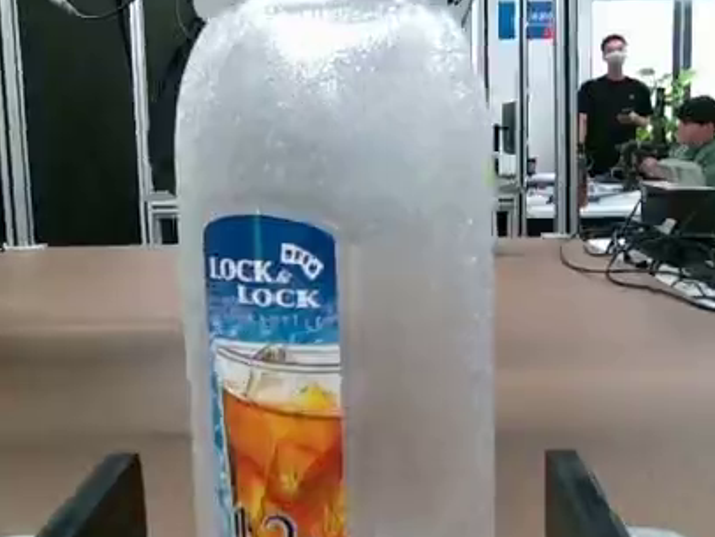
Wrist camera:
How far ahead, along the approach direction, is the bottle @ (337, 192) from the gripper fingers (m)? The bottle @ (337, 192) is 0.012 metres ahead.
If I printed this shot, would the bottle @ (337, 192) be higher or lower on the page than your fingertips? In the shot, the bottle @ (337, 192) appears higher than the fingertips.
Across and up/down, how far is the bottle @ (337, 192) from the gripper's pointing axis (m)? It's 0.003 metres to the left and 0.059 metres up.
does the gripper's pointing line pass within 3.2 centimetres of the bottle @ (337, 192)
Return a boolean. False
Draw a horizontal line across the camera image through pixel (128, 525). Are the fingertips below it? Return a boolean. False.
